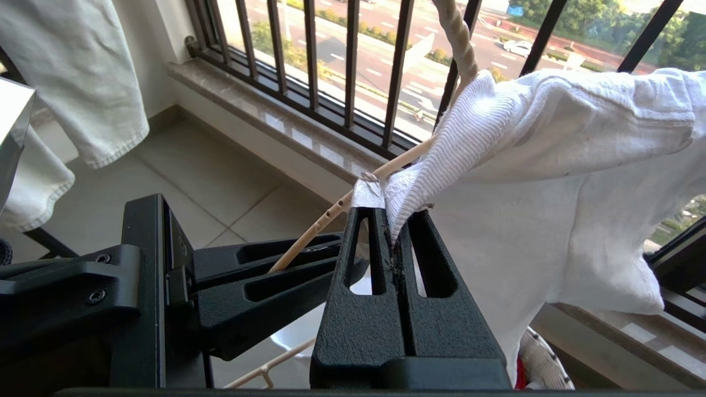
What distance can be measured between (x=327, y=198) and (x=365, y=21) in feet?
1.798

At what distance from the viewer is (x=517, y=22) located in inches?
24.92

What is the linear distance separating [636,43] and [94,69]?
969mm

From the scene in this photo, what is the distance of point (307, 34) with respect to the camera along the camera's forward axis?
924 millimetres

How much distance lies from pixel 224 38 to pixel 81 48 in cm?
59.4

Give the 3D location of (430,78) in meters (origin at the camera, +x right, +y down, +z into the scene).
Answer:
(0.171, -0.279, 0.819)

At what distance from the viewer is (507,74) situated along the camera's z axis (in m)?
0.702

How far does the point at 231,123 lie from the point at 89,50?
60.7cm

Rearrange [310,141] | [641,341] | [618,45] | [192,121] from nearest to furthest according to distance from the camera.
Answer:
[618,45] → [641,341] → [310,141] → [192,121]

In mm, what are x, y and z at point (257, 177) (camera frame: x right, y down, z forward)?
(-367, -82, 1335)

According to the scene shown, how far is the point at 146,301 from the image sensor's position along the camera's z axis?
0.404 feet

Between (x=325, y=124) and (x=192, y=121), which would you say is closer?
(x=325, y=124)

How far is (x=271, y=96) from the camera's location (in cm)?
118.1

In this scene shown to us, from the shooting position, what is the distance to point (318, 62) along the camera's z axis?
39.50 inches

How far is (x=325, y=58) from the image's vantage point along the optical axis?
3.215 feet

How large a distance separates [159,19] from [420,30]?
95.7 centimetres

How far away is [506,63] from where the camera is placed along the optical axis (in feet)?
2.268

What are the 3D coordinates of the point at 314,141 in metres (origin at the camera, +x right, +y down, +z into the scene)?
(-0.124, -0.173, 1.071)

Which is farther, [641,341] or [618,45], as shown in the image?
[641,341]

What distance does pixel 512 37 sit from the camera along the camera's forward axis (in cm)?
65.4

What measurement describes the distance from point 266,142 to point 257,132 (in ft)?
0.144

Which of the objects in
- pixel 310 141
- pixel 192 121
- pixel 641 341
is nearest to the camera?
pixel 641 341
